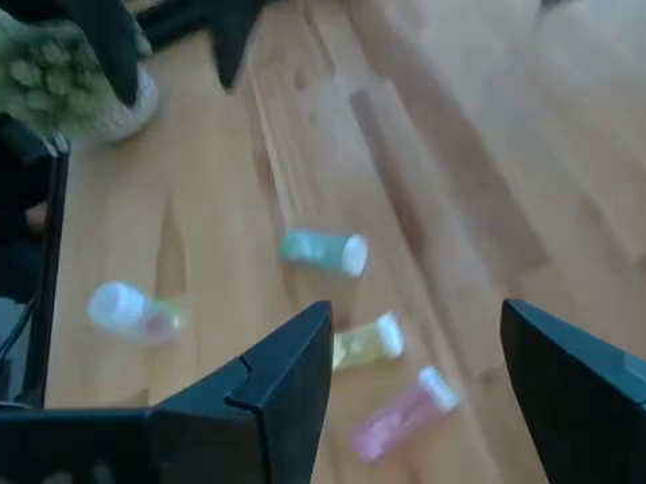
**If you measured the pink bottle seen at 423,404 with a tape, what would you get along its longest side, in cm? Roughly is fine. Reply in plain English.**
Looks like 7 centimetres.

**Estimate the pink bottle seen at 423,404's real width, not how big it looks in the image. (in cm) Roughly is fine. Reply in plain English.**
2 centimetres

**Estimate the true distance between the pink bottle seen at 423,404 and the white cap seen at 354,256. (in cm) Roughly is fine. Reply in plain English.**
Around 11 centimetres, point to point.

